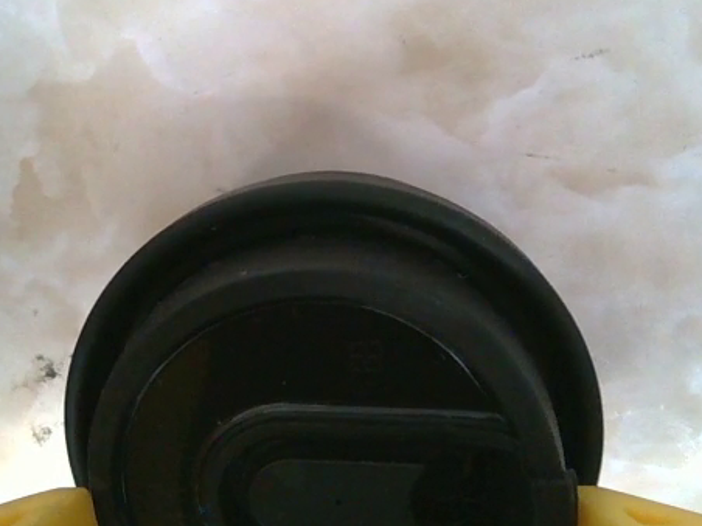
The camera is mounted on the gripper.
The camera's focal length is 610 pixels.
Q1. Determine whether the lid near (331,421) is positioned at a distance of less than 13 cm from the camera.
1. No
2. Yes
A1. 2.

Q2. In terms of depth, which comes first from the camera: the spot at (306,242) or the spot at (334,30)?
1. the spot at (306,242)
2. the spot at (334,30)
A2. 1.

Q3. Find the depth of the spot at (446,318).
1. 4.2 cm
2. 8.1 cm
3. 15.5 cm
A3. 2.

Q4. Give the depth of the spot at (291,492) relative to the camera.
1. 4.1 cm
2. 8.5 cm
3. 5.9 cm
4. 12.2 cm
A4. 2.

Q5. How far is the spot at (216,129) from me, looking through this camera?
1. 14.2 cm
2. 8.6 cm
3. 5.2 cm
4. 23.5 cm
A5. 1.

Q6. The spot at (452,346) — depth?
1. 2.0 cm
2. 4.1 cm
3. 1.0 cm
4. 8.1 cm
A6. 4.

